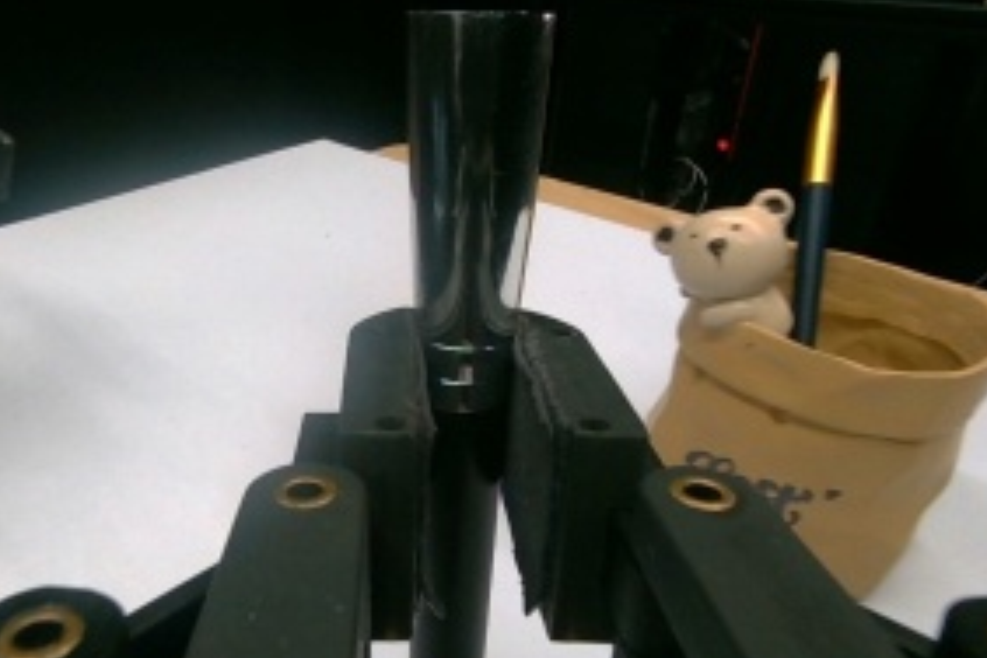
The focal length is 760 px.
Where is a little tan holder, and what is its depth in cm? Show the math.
Pixel: (831, 421)
Endpoints: (745, 323), (950, 470)
Size in the image = √((950 − 745)² + (470 − 323)²) = 252 px
Actual size ≈ 6.4 cm
Distance = focal length × actual size ÷ size in the image = 760 × 6.4 ÷ 252 = 19.3 cm
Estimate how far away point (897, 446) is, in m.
0.183
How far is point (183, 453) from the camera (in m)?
0.278
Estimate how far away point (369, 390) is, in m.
0.073
